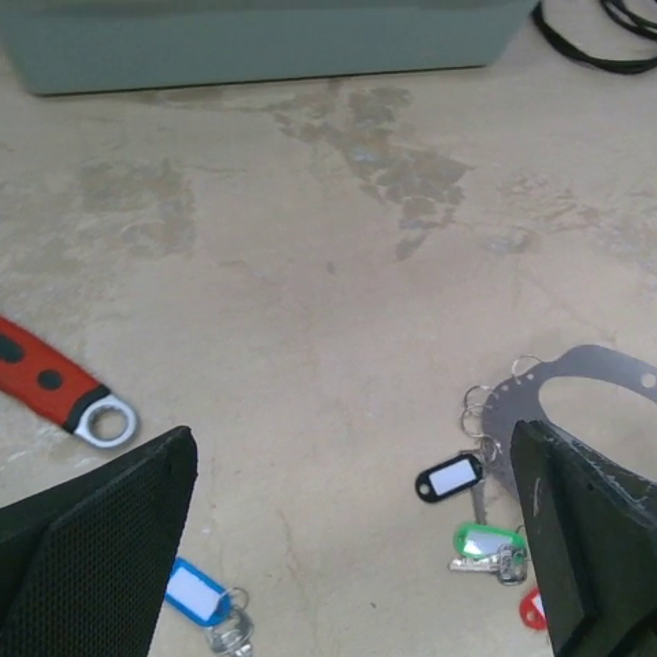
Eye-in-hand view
Estimate the distance from the fingertips to the red-handled wrench near (29, 370). Tell me briefly.
Close to 27.9 centimeters.

Estimate the distance from the fingertips to the green tag near (481, 539). Tell me briefly.
Close to 26.8 centimeters.

